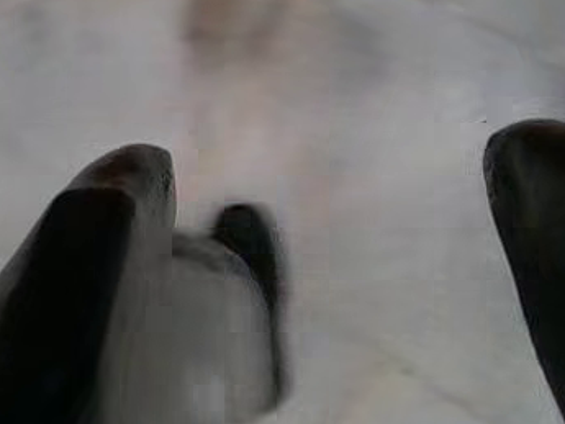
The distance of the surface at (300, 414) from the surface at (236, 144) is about 0.253 m.
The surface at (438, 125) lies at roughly 0.614 m from the camera.
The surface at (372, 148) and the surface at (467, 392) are 0.229 m apart.
